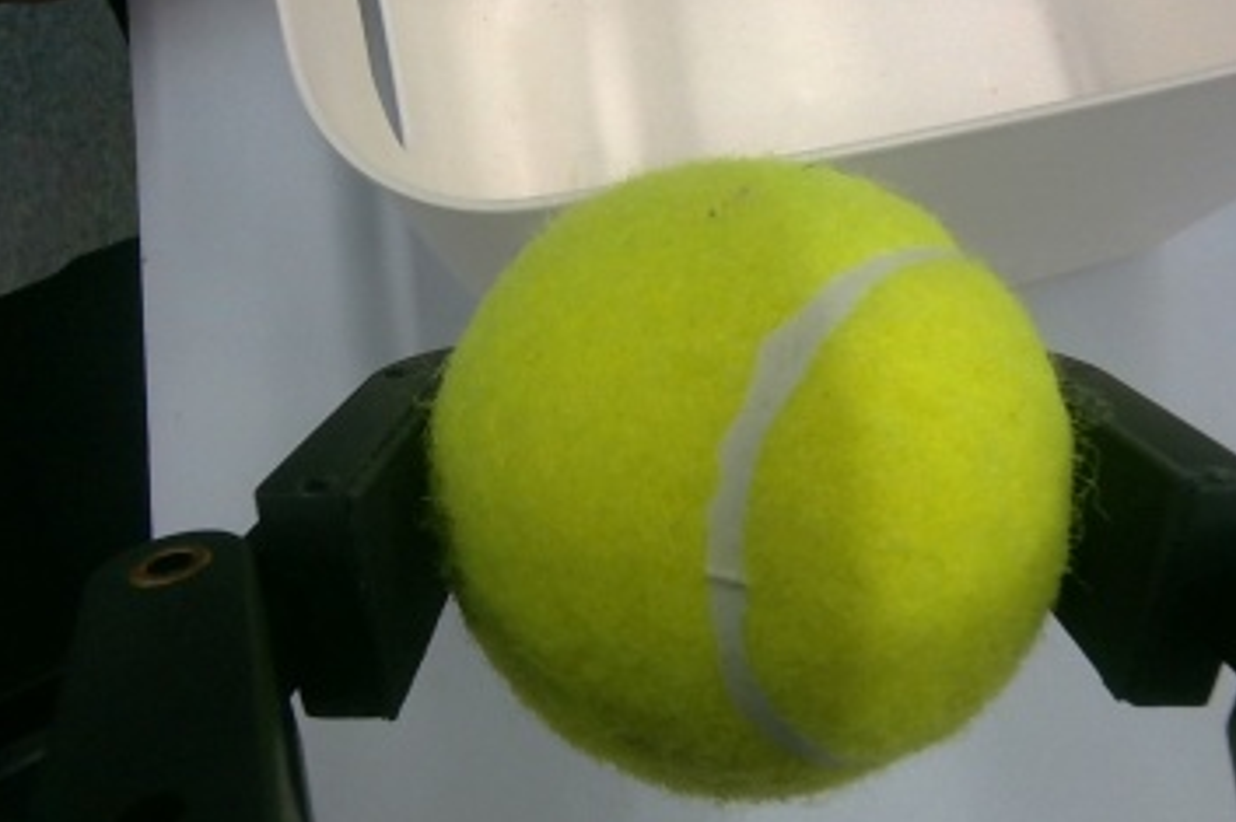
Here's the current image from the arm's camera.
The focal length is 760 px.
### Do you know how wide the ball is (cm)?
6.1 cm

### Camera-to-ball range (cm)?
6.0 cm

